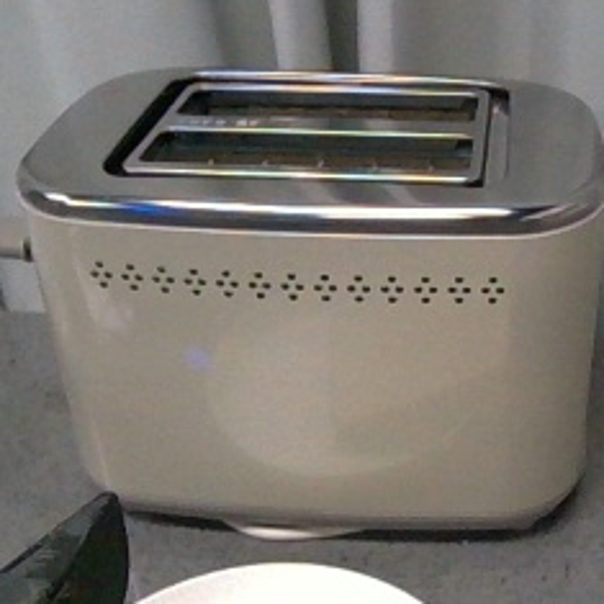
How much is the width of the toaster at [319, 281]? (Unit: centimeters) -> 23.5 centimeters
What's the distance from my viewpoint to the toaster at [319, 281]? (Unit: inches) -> 16.1 inches
